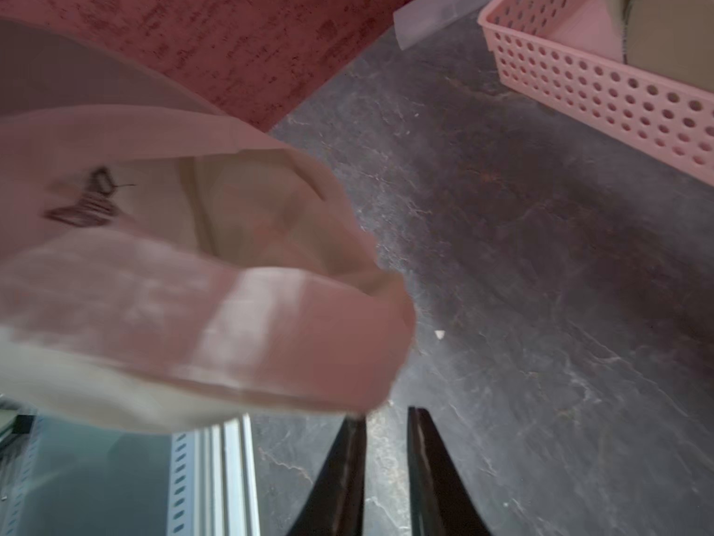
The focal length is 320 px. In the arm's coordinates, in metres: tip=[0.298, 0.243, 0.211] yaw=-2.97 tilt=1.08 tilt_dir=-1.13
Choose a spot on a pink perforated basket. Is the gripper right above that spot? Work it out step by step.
Pink perforated basket: at (545, 49)
Spot straight below the gripper: (493, 448)
Error right in the image ~ 0.111 m
Error up in the image ~ 0.294 m
Image right, in the arm's axes = (cos(yaw), sin(yaw)) = (cos(-2.97), sin(-2.97)) = (-0.985, -0.171)
Image up, in the arm's axes = (-sin(yaw), cos(yaw)) = (0.171, -0.985)
Move = error right * image right + error up * image up = 0.111 * (-0.985, -0.171) + 0.294 * (0.171, -0.985) = (-0.059, -0.309) m
Target = tip + move = (0.298, 0.243) + (-0.059, -0.309) = (0.239, -0.066) m
Length of the move = sqrt((-0.059)**2 + (-0.309)**2) = 0.315 m
Lined up (within 0.02 m)? 0.315 >= 0.02, so no
